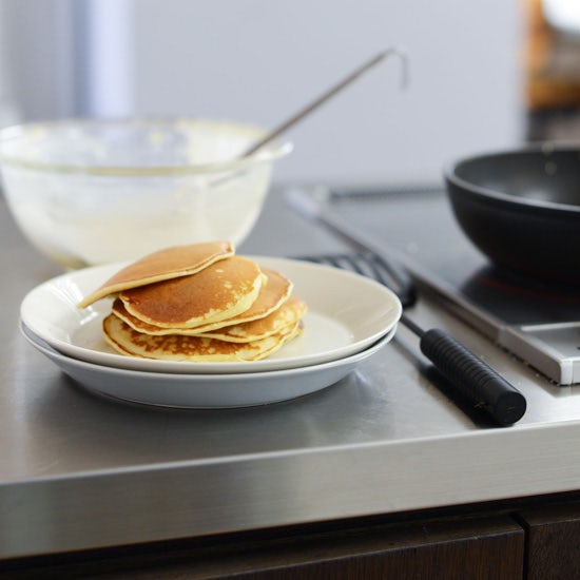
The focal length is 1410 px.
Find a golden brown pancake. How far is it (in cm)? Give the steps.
Position in the image: (191, 344)
Opposite edges: (107, 340), (301, 331)
Span in pixels = sqrt((301 - 107)**2 + (340 - 331)**2) = 194 px
Actual span ~ 10.5 cm
Depth = focal length * actual span / span in pixels = 1410 * 10.5 / 194 = 76.3 cm
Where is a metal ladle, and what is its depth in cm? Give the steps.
Position in the image: (328, 96)
Opposite edges: (239, 157), (404, 52)
Span in pixels = sqrt((404 - 239)**2 + (157 - 52)**2) = 196 px
Actual span ~ 14.4 cm
Depth = focal length * actual span / span in pixels = 1410 * 14.4 / 196 = 103.6 cm
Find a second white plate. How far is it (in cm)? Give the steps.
Position in the image: (321, 336)
Opposite edges: (23, 321), (400, 314)
Span in pixels = sqrt((400 - 23)**2 + (321 - 314)**2) = 377 px
Actual span ~ 22.3 cm
Depth = focal length * actual span / span in pixels = 1410 * 22.3 / 377 = 83.4 cm
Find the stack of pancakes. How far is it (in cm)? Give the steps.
Position in the image: (199, 307)
Opposite edges: (79, 305), (305, 309)
Span in pixels = sqrt((305 - 79)**2 + (309 - 305)**2) = 226 px
Actual span ~ 12.4 cm
Depth = focal length * actual span / span in pixels = 1410 * 12.4 / 226 = 77.4 cm
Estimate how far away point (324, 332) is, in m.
0.84
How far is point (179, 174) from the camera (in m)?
0.97
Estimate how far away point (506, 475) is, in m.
0.75
